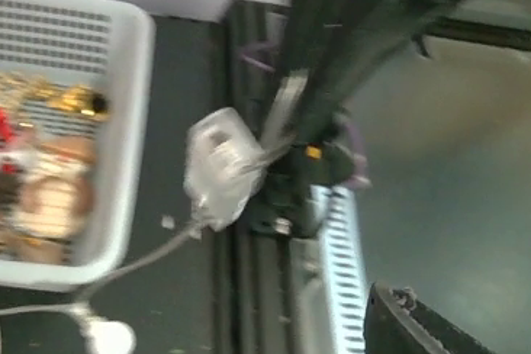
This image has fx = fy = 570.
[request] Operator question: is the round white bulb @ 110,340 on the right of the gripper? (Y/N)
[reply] N
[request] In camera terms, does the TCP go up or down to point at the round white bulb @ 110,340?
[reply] Move down in the image.
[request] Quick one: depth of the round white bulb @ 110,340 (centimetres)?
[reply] The camera is 50.1 cm from the round white bulb @ 110,340.
